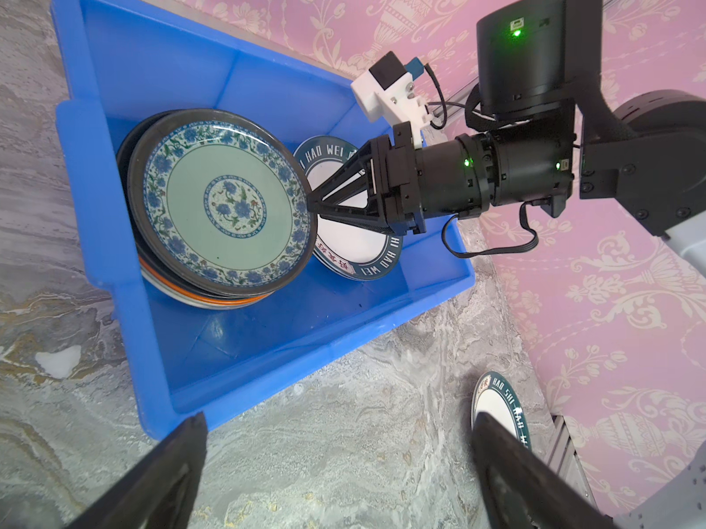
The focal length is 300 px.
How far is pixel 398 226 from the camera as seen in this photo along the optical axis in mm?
245

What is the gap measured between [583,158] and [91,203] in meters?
0.276

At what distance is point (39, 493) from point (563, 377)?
0.841 m

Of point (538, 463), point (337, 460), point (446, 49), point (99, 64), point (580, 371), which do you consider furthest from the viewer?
point (580, 371)

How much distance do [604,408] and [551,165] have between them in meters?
0.673

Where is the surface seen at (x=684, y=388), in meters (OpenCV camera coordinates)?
(0.596, 0.209, 0.568)

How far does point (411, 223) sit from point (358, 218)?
0.043 m

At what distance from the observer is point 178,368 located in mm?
218

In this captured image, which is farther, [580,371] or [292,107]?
[580,371]

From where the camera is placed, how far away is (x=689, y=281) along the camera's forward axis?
0.548 meters

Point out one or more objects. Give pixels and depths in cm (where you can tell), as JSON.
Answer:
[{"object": "teal flower plate", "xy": [221, 206], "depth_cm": 24.2}, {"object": "orange plate", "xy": [234, 299], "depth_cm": 22.4}, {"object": "black plate", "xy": [124, 160]}]

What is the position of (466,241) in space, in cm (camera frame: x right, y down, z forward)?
(23.5, -4.5, 63.5)

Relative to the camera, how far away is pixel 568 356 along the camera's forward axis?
678 mm

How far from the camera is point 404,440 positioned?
1.173ft

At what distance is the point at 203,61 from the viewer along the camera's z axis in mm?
221

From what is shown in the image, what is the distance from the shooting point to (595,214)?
61.8cm

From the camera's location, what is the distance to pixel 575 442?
69.0cm

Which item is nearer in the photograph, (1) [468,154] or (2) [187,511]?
(2) [187,511]
